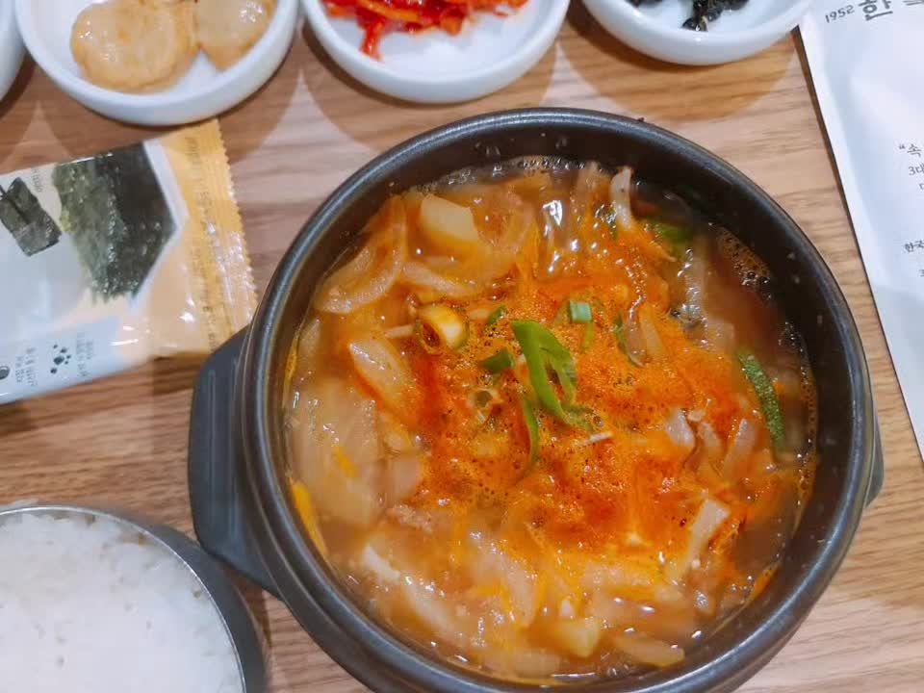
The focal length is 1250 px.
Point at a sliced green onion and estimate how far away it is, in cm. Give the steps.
Position in the image: (546, 362)
Opposite edges: (526, 320), (574, 424)
Apparent size = √((574 - 526)² + (424 - 320)²) = 115 px
Real size ≈ 3.0 cm
Depth = focal length × real size / apparent size = 1250 × 3.0 / 115 = 32.6 cm
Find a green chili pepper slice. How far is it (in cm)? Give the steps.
Position in the image: (764, 396)
Opposite edges: (746, 351), (782, 444)
Apparent size = √((782 - 746)² + (444 - 351)²) = 100 px
Real size ≈ 2.6 cm
Depth = focal length × real size / apparent size = 1250 × 2.6 / 100 = 32.5 cm
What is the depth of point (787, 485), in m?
0.323
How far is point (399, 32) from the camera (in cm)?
42.2
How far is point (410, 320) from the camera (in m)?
0.335
